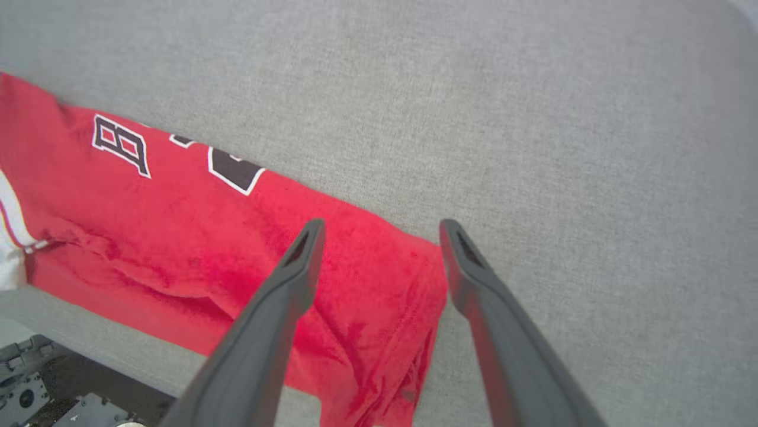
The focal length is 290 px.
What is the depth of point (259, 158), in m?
0.217
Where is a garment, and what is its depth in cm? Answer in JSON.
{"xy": [154, 223], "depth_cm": 20.5}
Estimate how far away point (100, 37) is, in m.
0.266
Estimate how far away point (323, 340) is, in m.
0.180
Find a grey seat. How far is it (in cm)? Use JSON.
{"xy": [540, 119], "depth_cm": 22.1}
